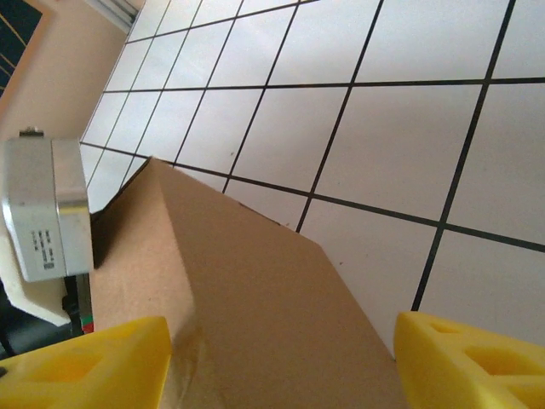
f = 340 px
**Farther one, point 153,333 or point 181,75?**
point 181,75

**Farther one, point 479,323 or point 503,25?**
point 503,25

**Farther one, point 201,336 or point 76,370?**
point 201,336

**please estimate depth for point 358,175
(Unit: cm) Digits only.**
25.1

